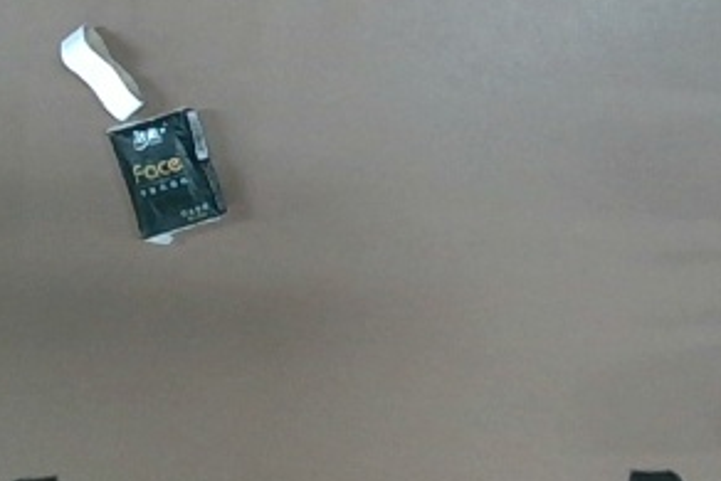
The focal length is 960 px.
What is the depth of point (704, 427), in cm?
64.1
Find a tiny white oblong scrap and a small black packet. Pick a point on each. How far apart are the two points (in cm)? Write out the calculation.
Tiny white oblong scrap: at (85, 53), depth ≈ 60.0 cm
Small black packet: at (161, 151), depth ≈ 60.2 cm
Offset in the image plane ≈ 7.9 cm
Depth offset = 60.2 - 60.0 = 0.2 cm
Total distance = √(offset in the image plane² + depth offset²) = √(7.9² + 0.2²) = 7.9 cm
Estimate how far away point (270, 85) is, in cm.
62.3
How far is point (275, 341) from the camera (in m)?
0.64
